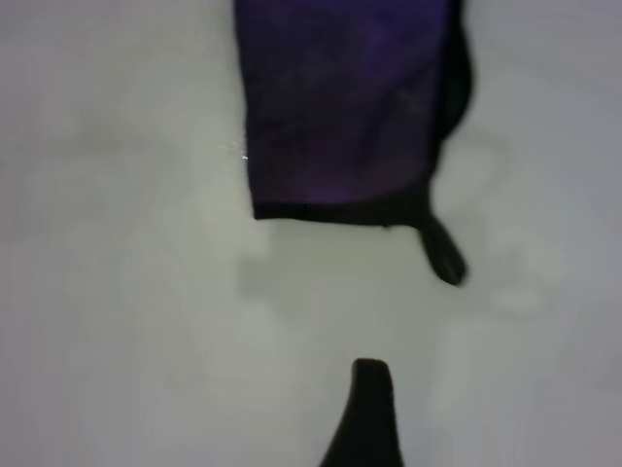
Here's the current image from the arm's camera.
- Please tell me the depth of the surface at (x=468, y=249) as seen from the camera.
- 0.347 m
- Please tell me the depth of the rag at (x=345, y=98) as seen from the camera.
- 0.321 m
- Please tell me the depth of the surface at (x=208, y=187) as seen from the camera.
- 0.331 m
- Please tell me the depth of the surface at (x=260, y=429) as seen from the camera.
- 0.348 m
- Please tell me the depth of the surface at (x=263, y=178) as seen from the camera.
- 0.324 m
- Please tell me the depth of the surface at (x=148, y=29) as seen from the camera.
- 0.320 m
